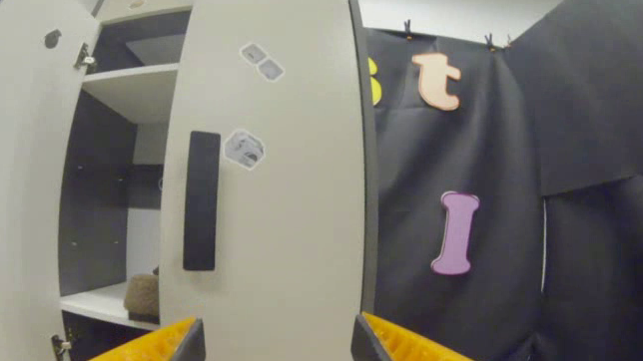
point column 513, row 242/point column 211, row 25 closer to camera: point column 211, row 25
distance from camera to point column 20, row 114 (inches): 11.5
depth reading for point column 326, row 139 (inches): 16.7
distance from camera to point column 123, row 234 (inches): 25.1
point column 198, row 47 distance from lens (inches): 15.4
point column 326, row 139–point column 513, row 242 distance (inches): 35.3
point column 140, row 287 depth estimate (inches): 14.3
